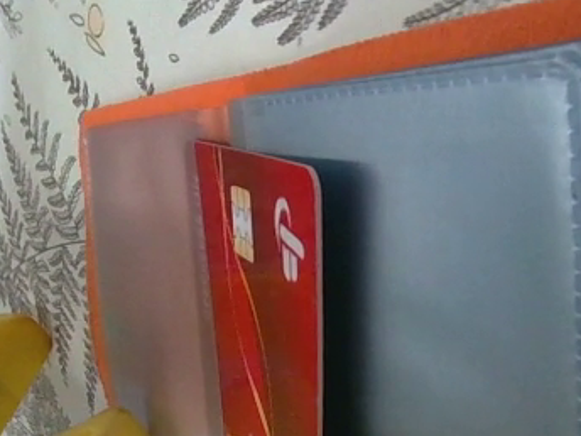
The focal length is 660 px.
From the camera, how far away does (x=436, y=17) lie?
3.31 inches

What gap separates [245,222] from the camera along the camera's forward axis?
100 mm

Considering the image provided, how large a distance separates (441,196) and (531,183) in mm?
11

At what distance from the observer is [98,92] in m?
0.16

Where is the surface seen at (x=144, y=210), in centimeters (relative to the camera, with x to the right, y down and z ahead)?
(-3.0, -0.1, 13.9)

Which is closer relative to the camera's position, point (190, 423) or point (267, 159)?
point (267, 159)

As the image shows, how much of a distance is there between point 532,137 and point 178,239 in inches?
3.18

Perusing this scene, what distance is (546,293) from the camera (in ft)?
0.21

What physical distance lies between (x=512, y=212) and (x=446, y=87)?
15 millimetres

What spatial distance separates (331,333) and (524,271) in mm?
33

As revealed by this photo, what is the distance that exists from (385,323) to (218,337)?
0.04m

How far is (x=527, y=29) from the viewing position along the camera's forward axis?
72 mm

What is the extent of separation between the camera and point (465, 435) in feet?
0.24

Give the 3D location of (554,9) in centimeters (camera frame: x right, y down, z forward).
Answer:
(2.8, -2.2, 7.0)

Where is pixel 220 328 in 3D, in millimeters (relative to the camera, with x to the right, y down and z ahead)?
(-12, 20, 116)

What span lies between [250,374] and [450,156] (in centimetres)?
5.3

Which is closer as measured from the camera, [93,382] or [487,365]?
[487,365]

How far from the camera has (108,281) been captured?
0.16 m

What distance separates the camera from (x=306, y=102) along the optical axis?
89 millimetres

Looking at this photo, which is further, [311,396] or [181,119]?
[181,119]

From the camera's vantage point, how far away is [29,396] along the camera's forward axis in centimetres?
22.9

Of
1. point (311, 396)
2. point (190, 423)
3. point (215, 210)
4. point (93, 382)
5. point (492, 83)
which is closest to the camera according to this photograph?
point (492, 83)

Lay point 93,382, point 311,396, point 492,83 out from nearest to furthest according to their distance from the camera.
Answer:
point 492,83 → point 311,396 → point 93,382
